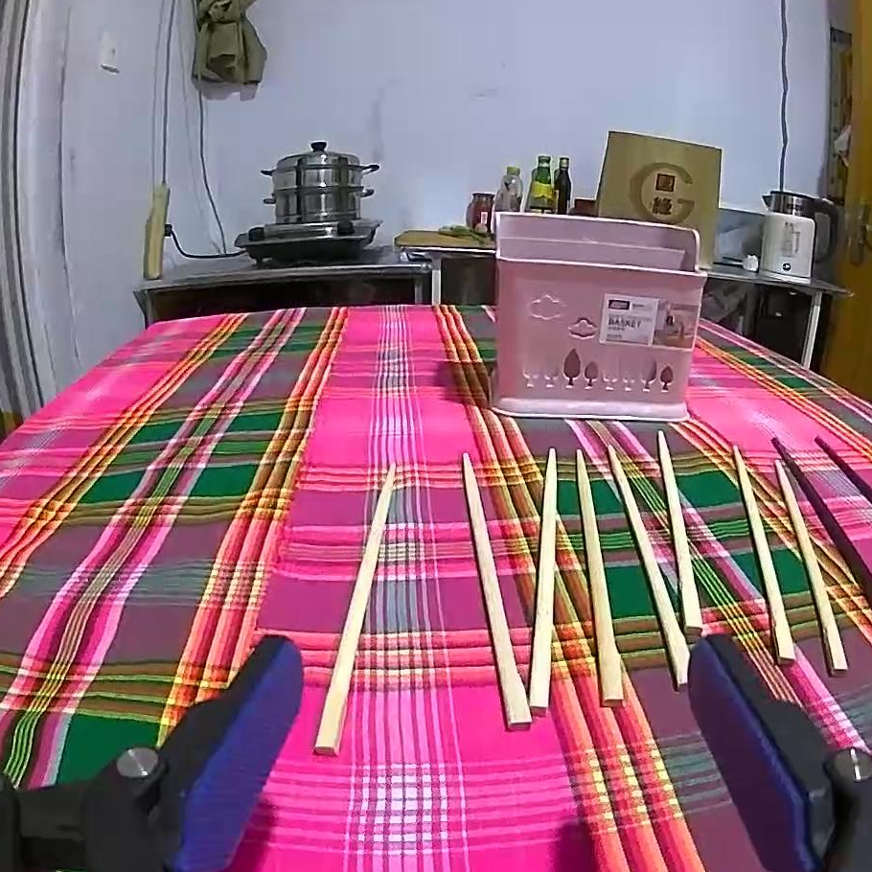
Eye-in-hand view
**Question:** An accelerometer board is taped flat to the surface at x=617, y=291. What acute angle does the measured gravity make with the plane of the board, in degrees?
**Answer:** 0 degrees.

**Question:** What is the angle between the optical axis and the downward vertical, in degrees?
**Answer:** 66 degrees.

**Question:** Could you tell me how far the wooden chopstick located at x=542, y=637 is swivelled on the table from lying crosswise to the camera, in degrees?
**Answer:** 79 degrees.

